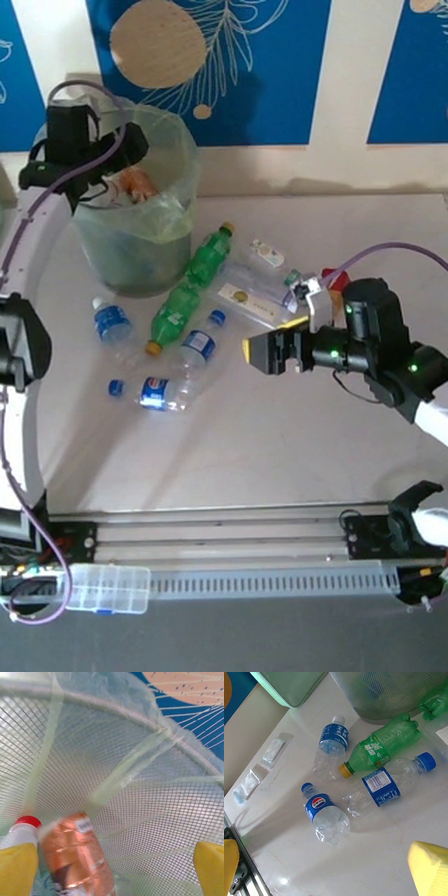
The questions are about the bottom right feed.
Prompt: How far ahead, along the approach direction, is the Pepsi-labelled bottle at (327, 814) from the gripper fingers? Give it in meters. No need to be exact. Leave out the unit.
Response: 0.19

